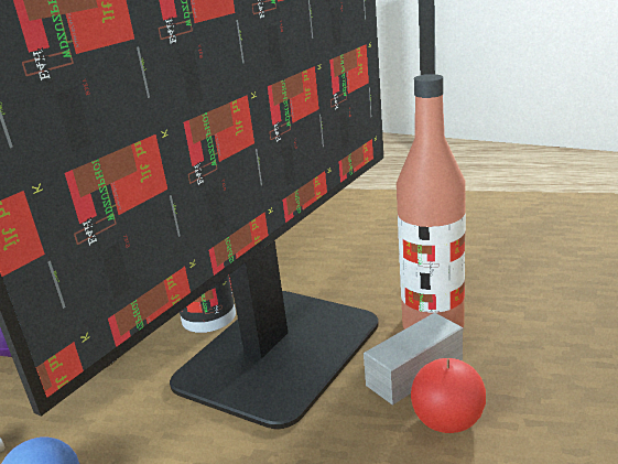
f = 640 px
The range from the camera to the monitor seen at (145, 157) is 53.5 cm.
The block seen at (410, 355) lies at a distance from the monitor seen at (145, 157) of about 32.6 cm.
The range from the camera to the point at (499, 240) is 95.5 cm.
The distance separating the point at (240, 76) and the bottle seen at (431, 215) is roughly 24.2 cm.
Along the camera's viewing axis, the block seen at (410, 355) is 65.8 cm out.
